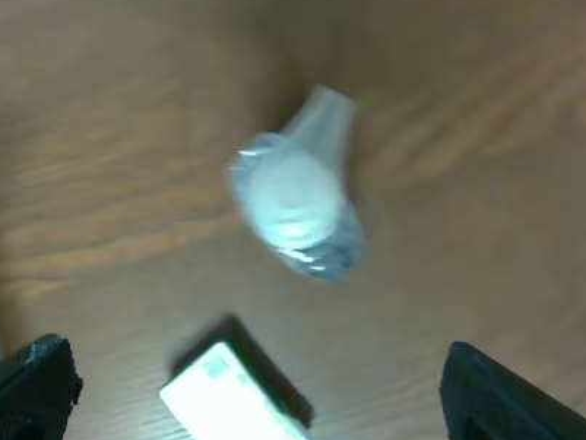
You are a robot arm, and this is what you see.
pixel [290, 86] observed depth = 13.3 inches
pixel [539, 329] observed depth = 12.9 inches
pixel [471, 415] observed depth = 3.4 inches
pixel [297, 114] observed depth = 13.2 inches
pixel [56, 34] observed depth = 13.5 inches
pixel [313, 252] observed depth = 9.0 inches
